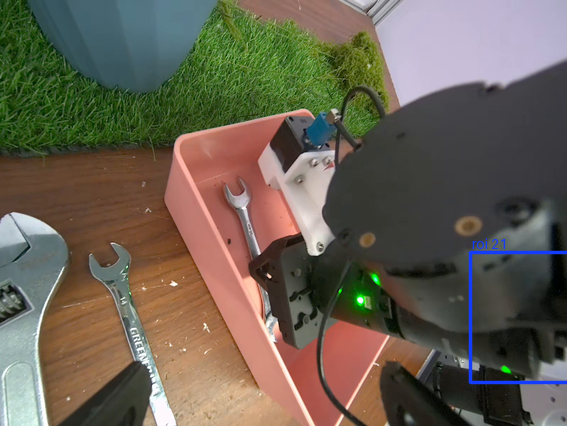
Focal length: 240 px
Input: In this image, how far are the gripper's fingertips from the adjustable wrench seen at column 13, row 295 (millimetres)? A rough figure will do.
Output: 174 millimeters
